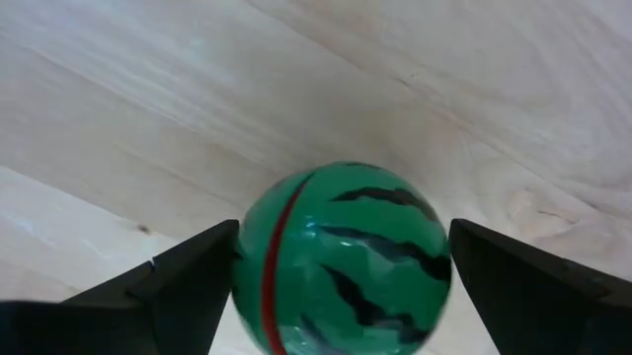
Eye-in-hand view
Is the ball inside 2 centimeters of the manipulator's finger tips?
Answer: No
